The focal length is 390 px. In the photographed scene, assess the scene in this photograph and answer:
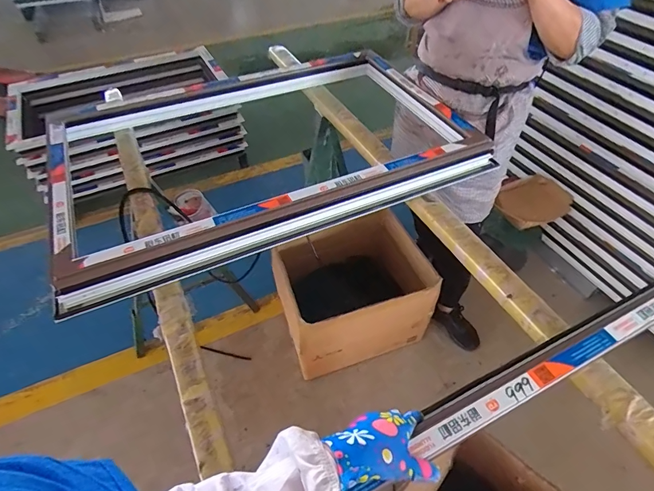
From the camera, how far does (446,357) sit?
5.138 ft

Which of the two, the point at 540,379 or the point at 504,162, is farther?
the point at 504,162

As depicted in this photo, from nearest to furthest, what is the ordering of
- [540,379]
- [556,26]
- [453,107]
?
[540,379] < [556,26] < [453,107]

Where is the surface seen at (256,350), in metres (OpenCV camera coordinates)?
(-0.284, 0.424, 1.557)

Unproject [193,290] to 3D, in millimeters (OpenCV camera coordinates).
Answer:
(-506, 171, 1467)

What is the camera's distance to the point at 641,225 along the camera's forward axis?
4.644ft

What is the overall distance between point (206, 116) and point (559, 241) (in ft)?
5.825

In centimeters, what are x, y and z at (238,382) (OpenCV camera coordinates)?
(-34.4, 53.4, 150.9)

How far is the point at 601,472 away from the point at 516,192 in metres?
1.038

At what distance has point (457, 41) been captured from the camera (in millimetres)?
949

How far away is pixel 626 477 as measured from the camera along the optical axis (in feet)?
4.163

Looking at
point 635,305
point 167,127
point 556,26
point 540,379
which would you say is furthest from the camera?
point 167,127

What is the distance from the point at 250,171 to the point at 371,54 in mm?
1314

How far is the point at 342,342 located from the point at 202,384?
790mm

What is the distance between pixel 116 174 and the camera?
1.986 m

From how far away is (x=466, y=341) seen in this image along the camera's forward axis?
1555 mm

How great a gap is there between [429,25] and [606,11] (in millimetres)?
391

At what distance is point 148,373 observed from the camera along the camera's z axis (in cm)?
154.4

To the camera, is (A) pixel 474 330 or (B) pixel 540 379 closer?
(B) pixel 540 379

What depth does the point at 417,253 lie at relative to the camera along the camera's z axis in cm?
138.1

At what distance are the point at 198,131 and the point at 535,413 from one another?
1.999 metres

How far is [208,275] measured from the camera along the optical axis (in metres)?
1.430

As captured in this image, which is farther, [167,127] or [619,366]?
[167,127]
